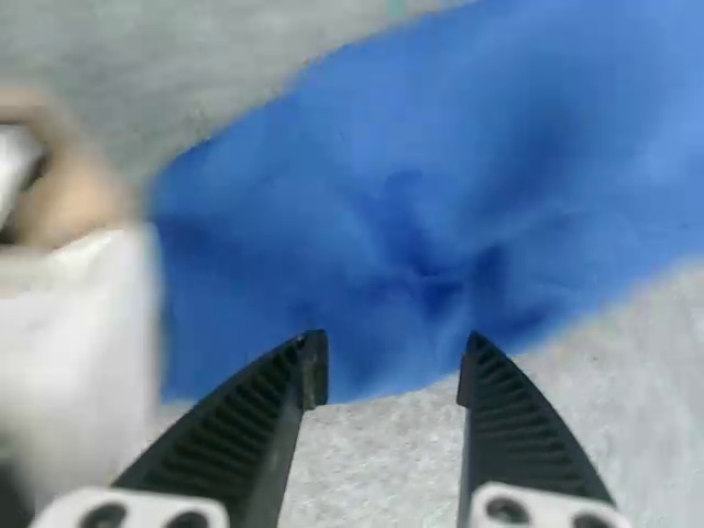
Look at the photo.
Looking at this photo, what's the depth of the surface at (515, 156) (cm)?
19

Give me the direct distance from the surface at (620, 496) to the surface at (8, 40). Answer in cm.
39

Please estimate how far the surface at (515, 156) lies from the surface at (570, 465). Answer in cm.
13

